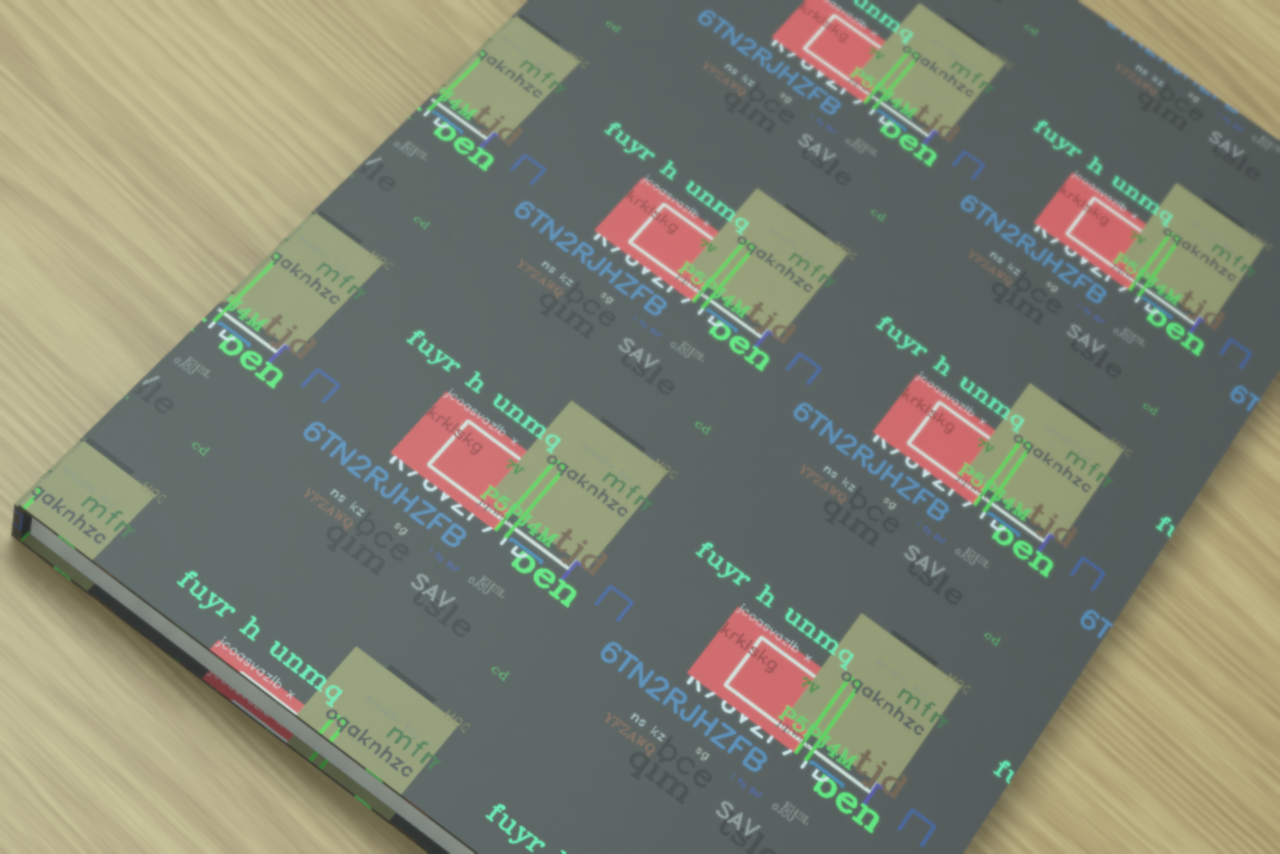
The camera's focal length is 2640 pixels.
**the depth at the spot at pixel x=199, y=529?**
around 0.446 m

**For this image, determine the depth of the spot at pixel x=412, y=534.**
around 0.455 m

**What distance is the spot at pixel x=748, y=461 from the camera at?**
around 0.480 m

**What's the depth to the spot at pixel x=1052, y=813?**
around 0.474 m

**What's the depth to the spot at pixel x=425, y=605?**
around 0.449 m

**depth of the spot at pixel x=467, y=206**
around 0.493 m

